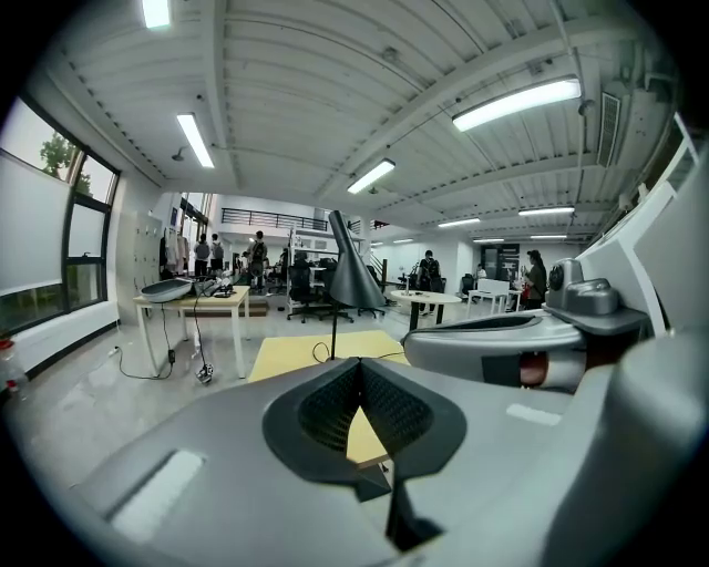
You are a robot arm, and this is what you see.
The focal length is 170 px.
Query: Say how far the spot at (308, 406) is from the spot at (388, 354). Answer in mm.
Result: approx 864 millimetres
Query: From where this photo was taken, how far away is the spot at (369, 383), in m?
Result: Around 0.091 metres.
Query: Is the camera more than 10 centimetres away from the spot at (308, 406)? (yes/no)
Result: no
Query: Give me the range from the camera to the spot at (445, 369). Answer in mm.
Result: The depth is 93 millimetres.
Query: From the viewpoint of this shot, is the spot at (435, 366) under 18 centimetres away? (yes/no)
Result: yes
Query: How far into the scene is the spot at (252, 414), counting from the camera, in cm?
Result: About 4.6 centimetres.
